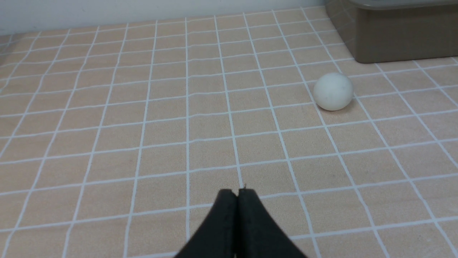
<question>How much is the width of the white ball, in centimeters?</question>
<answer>4.1</answer>
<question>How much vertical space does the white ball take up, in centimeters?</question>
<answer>3.8</answer>
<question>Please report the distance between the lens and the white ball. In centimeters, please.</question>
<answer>33.3</answer>
